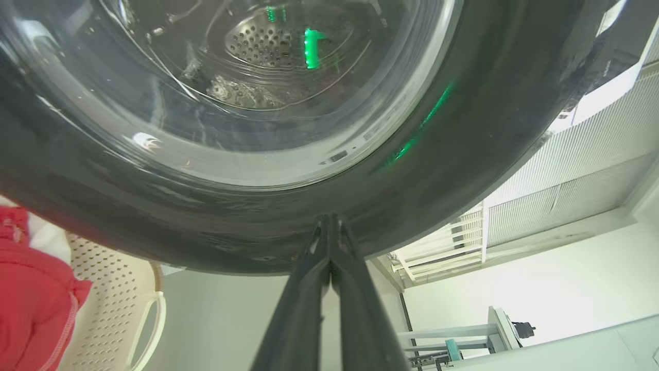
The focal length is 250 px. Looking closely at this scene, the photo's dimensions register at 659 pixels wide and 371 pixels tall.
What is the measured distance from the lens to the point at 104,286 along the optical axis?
392mm

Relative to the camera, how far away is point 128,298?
15.60 inches

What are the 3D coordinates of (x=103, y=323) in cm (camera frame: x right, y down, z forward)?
(-36.8, 20.6, 38.7)

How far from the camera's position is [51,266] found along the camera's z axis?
298 millimetres

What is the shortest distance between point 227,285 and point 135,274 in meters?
0.403

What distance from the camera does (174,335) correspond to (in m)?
0.553

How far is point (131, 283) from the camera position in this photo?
1.285 ft

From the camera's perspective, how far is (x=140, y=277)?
391mm

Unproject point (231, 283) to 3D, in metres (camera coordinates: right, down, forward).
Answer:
(-0.307, 0.272, 0.777)

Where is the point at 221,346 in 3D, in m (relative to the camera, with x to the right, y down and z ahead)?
(-0.296, 0.409, 0.672)

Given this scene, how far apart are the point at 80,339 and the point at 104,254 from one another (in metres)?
0.152

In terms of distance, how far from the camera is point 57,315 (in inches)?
11.12

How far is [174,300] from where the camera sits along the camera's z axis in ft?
1.901

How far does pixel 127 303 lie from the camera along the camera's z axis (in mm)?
395
